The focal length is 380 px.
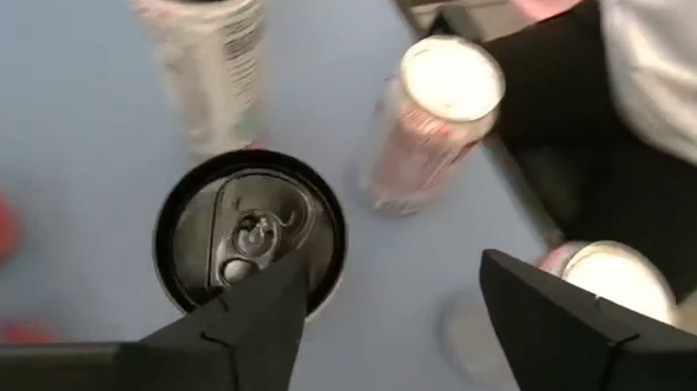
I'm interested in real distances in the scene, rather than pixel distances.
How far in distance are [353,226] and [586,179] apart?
44.6cm

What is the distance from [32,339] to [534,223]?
348 millimetres

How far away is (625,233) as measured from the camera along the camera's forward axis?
44.3cm

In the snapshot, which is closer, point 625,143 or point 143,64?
point 143,64

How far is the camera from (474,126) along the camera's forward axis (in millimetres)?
205

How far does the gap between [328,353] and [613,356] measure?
0.663 ft

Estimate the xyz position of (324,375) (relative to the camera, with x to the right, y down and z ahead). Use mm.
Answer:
(-14, 109, 229)

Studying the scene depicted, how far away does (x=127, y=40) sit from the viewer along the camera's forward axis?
12.48 inches

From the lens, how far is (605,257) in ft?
0.507

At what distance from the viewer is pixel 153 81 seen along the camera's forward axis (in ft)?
1.000

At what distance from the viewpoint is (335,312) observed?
24.8 cm

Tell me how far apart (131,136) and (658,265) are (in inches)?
21.09

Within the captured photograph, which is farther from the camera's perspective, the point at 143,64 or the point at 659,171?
the point at 659,171

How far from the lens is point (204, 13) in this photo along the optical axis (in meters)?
0.160

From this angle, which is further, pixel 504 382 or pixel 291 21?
pixel 291 21

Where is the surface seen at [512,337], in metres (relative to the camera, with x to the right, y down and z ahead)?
(0.037, 0.032, 0.085)

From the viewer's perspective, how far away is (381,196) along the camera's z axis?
0.287 metres

